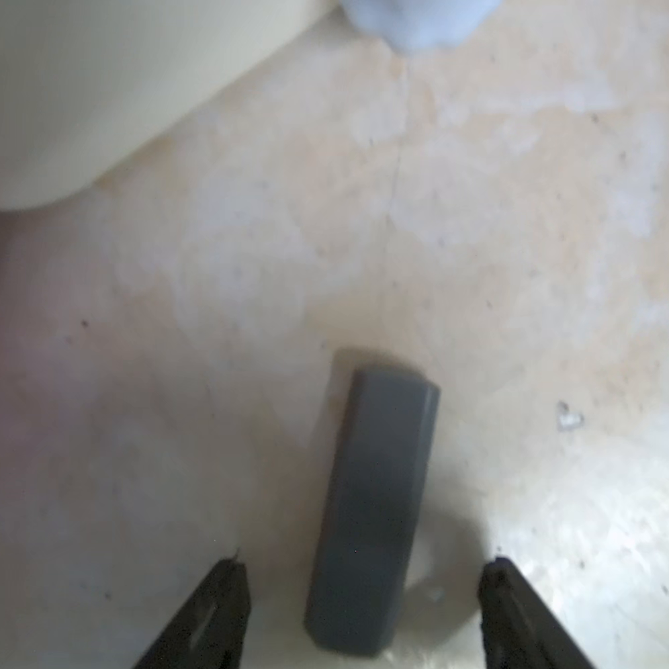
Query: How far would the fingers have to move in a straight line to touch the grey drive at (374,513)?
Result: 1.5 cm
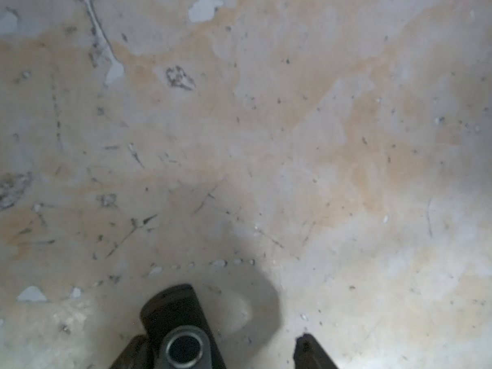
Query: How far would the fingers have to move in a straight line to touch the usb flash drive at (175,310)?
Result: 2.4 cm
